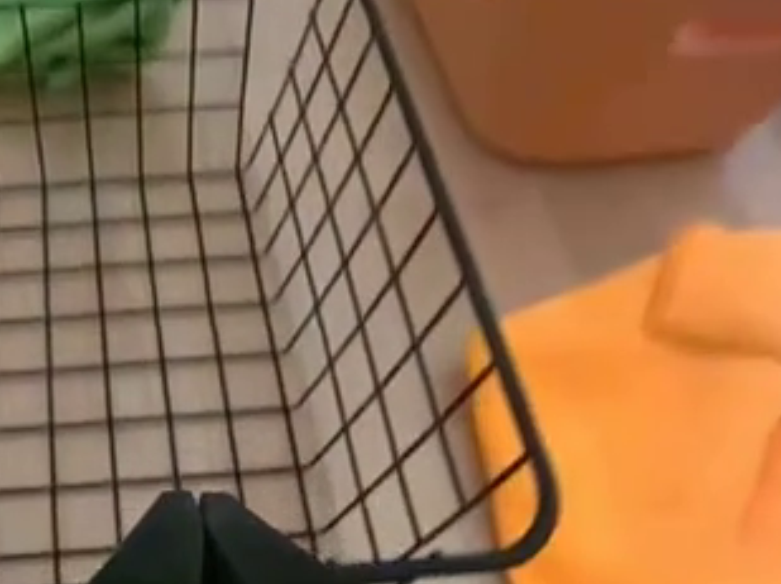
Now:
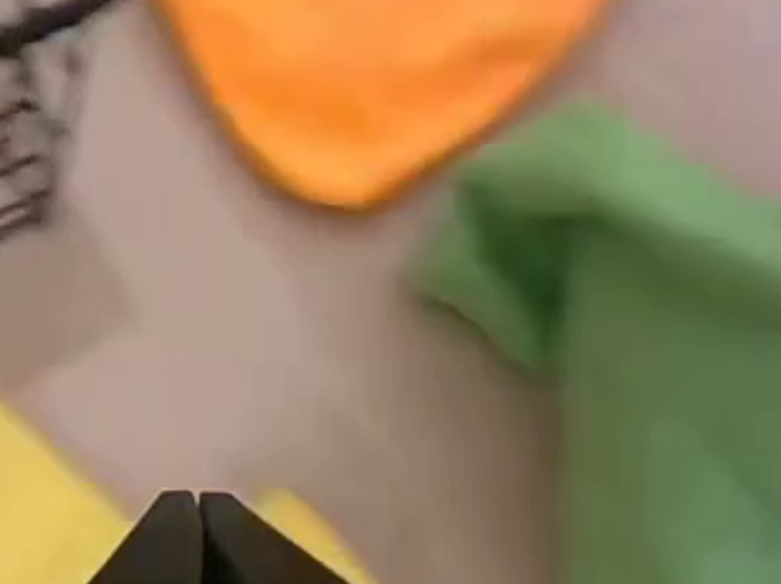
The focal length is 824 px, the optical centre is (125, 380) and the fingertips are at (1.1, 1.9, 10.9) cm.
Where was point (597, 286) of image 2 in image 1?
out of view
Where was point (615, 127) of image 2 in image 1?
out of view
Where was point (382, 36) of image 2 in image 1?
[683, 575]
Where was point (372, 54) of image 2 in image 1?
out of view
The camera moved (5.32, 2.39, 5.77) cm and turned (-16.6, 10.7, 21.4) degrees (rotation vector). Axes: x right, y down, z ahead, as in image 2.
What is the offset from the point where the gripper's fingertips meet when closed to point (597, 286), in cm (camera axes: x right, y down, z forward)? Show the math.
In image 1: out of view, so can't triangulate
Estimated depth: about 20.7 cm
Right of the camera = (x - centre x) * depth / focal length = (597 - 125) * 20.7 / 824 = 11.9 cm
Down from the camera = (y - centre y) * depth / focal length = (286 - 380) * 20.7 / 824 = -2.4 cm
Offset = (right, down, depth) - fingertips = (11.9, -2.4, 20.7) - (1.1, 1.9, 10.9) = (10.8, -4.3, 9.8) cm
If I closed now, would that point be between the fingertips? no
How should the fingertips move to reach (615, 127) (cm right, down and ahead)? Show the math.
In image 1: out of view, so can't triangulate
Estimated depth: about 20.3 cm
Right of the camera = (x - centre x) * depth / focal length = (615 - 125) * 20.3 / 824 = 12.1 cm
Down from the camera = (y - centre y) * depth / focal length = (127 - 380) * 20.3 / 824 = -6.2 cm
Offset = (right, down, depth) - fingertips = (12.1, -6.2, 20.3) - (1.1, 1.9, 10.9) = (11.0, -8.1, 9.4) cm
If I closed now, would that point be between the fingertips? no
